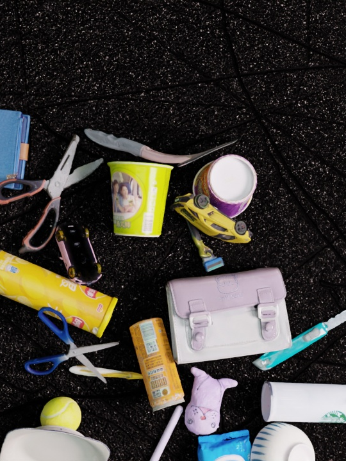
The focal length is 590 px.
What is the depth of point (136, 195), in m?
0.94
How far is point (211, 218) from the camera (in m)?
0.99
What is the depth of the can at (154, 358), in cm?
98.2
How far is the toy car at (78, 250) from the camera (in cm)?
99.4
